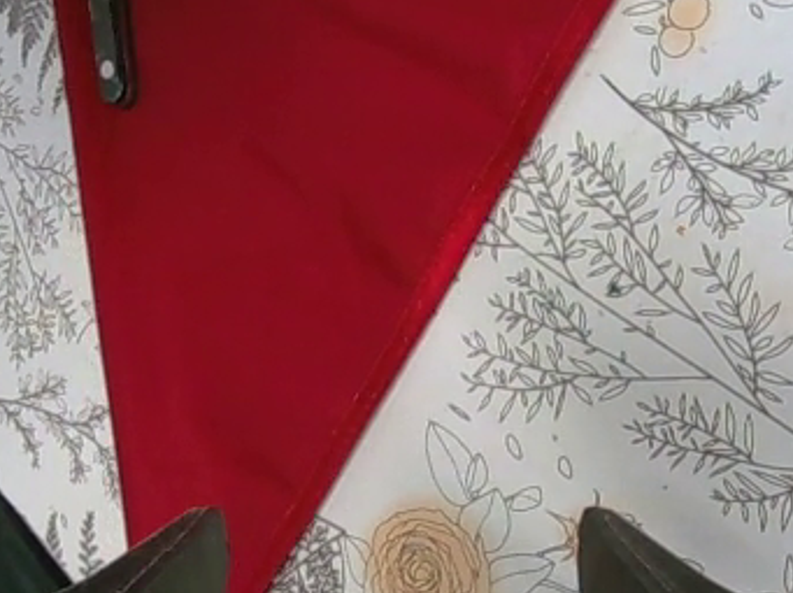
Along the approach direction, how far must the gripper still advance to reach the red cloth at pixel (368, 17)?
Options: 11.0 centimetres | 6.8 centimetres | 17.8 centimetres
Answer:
17.8 centimetres
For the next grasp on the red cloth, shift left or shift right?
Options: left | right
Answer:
left
